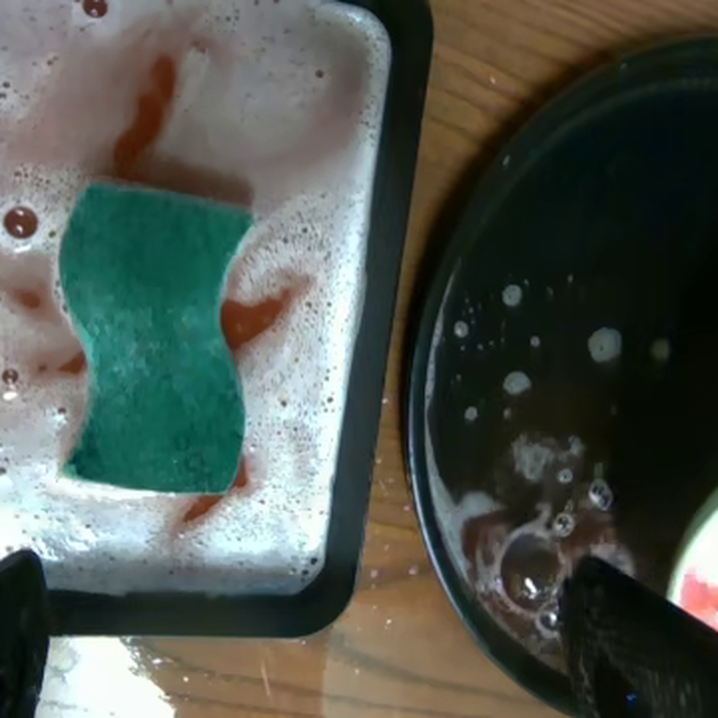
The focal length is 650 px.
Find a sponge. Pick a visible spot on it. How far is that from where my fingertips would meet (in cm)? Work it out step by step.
Where the fingertips would meet: pixel (299, 589), depth ≈ 9.5 cm
Sponge: pixel (158, 340), depth ≈ 24.8 cm
Ahead = object depth - fingertip depth = 24.8 - 9.5 = 15.3 cm
Right of the fingertips ≈ -5.5 cm
Down from the fingertips ≈ -4.2 cm
Distance = sqrt(ahead^2 + right^2 + down^2) = sqrt(15.3^2 + (-5.5)^2 + (-4.2)^2) = 16.8 cm
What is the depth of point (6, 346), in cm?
25.2
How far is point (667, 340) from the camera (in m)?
0.332
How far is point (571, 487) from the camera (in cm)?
32.6
